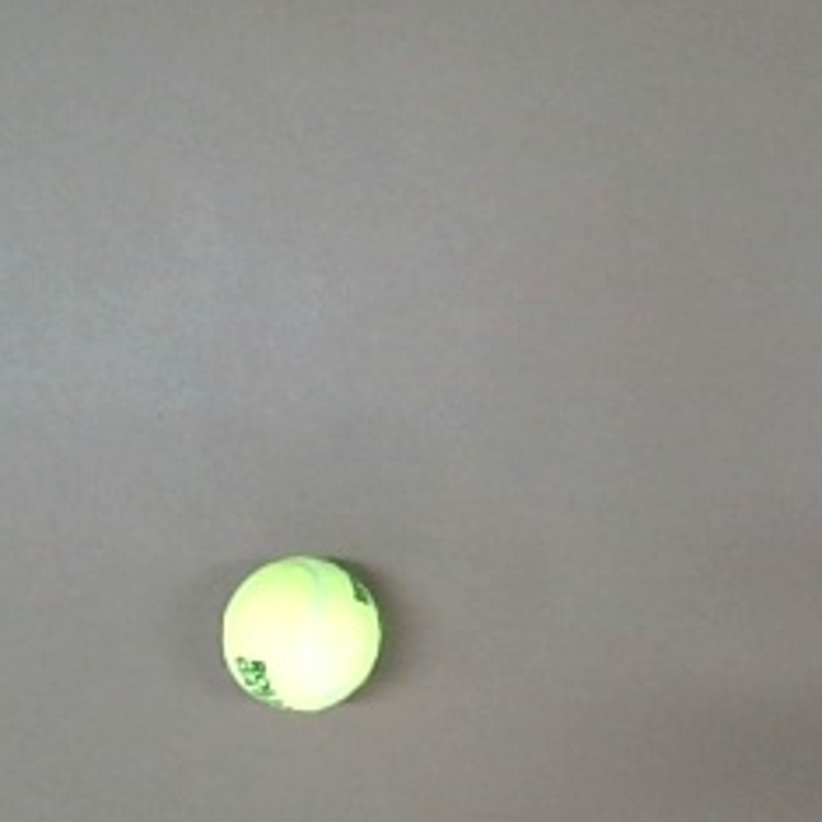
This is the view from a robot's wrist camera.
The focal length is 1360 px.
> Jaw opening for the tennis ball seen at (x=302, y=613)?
0.066 m
